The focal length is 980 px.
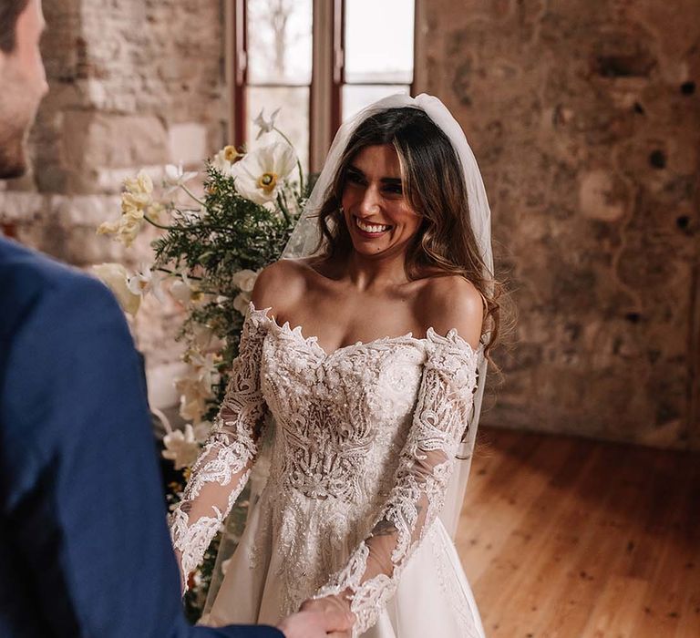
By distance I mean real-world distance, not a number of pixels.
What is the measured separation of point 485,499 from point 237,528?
230cm

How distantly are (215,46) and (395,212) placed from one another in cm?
410

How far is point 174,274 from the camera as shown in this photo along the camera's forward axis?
2.24 metres

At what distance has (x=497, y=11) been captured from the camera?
509cm

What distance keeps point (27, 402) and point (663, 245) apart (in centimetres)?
462

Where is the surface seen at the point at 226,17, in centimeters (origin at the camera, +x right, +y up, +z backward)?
(-72, 175, -571)

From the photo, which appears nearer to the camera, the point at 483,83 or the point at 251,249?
the point at 251,249

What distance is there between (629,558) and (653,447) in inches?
55.2

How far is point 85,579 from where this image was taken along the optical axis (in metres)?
0.78

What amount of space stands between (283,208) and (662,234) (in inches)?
127

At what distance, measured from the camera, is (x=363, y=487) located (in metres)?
1.88

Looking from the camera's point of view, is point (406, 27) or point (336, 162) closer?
point (336, 162)

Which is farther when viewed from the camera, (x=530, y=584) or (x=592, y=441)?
(x=592, y=441)

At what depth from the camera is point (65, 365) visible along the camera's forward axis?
30.4 inches

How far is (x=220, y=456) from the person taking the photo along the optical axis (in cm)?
188

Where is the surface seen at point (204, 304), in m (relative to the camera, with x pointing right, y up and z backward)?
(-0.35, 0.03, -2.34)

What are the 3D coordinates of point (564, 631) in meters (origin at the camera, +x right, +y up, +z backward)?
(0.71, -1.04, -3.27)

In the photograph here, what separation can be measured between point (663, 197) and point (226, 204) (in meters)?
3.34

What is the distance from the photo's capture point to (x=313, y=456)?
192 cm

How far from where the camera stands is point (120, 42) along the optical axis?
4891 mm

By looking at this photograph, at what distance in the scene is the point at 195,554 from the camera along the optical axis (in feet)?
5.66

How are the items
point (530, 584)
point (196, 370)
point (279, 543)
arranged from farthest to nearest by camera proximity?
point (530, 584) → point (196, 370) → point (279, 543)

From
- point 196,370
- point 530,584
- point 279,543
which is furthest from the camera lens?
point 530,584
